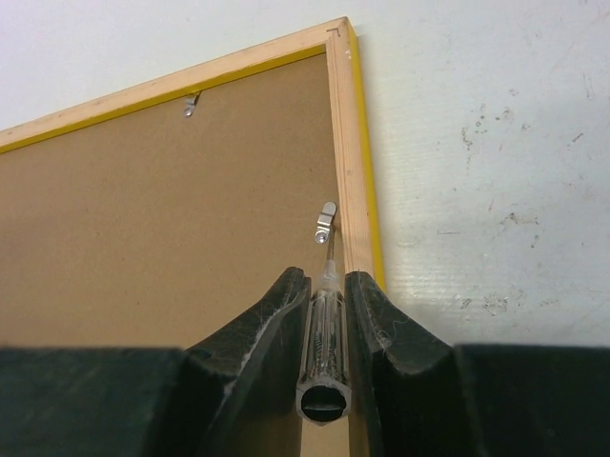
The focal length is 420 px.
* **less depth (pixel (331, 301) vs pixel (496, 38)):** Pixel (331, 301)
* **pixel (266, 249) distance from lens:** 24.5 cm
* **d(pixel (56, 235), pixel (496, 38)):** 32.4 cm
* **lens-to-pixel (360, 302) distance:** 10.6 cm
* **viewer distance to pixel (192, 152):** 28.3 cm
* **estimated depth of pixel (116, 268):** 28.8 cm
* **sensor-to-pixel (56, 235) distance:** 31.8 cm
